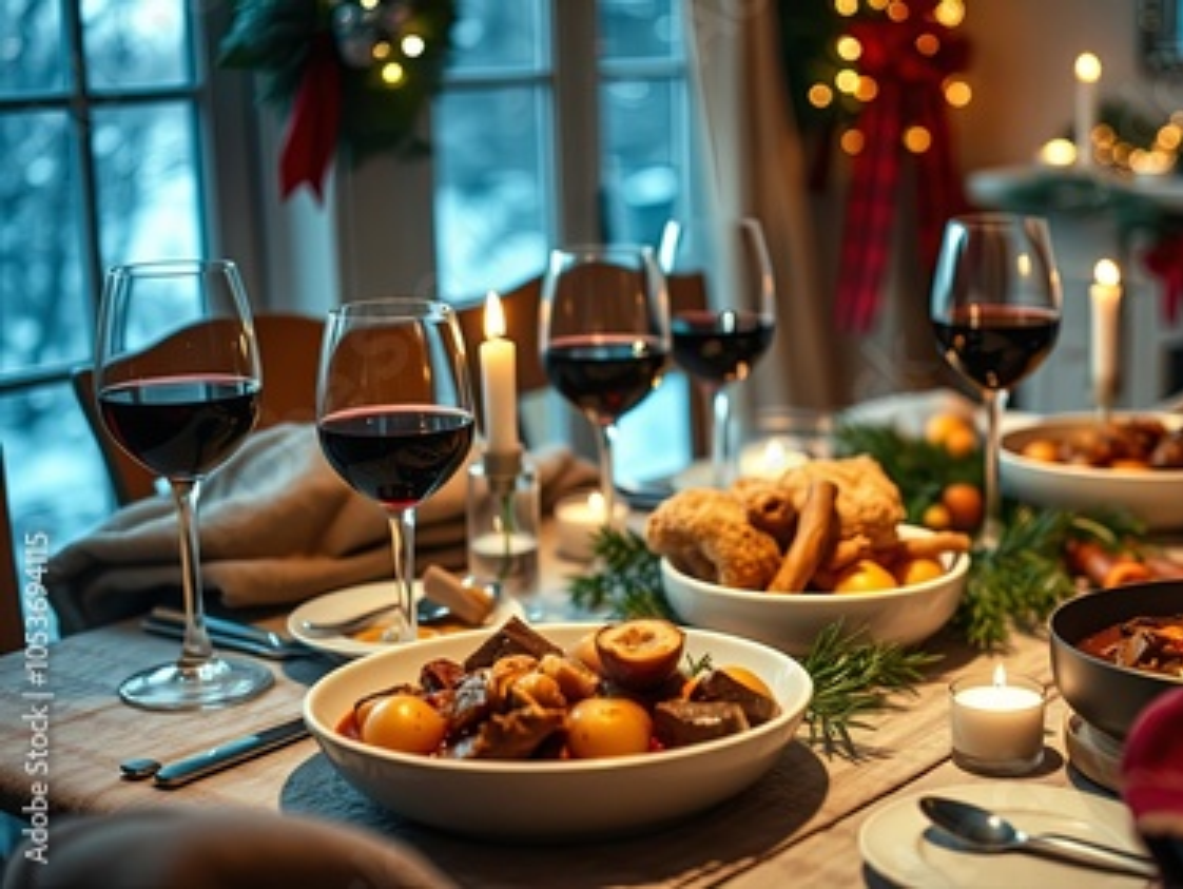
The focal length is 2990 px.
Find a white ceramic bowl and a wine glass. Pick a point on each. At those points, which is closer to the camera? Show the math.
White ceramic bowl: at (558, 783), depth: about 142.3 cm
Wine glass: at (181, 431), depth: about 166.1 cm
Comparison: 142.3 < 166.1
Answer: white ceramic bowl
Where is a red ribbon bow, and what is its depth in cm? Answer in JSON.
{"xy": [887, 156], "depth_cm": 384.2}
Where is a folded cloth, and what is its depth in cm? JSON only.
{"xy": [264, 533], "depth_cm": 186.7}
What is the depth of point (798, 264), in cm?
383.9
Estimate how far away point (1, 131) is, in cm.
275.7
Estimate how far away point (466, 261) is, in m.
3.426
